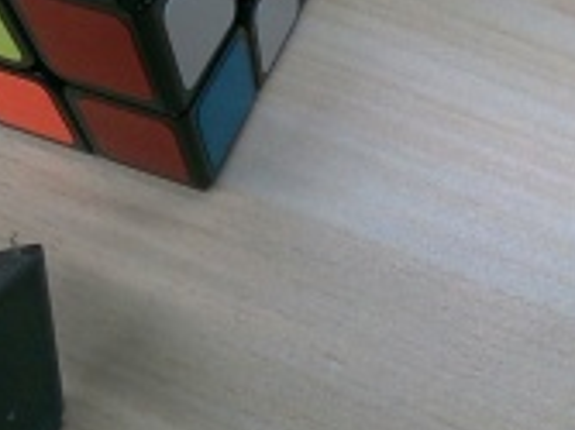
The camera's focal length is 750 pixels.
[INFO] closer: pixel <356, 270> or pixel <91, 25>: pixel <91, 25>
[INFO] nearest pick (pixel <414, 29>, pixel <425, 397>): pixel <425, 397>
[INFO] pixel <497, 122> range from camera: 4.5 in
[INFO] distance camera to pixel <266, 173>: 4.5 in
[INFO] depth reading for pixel <60, 73>: 3.8 in
[INFO] Euclidean pixel <266, 173>–pixel <356, 270>: 0.8 in
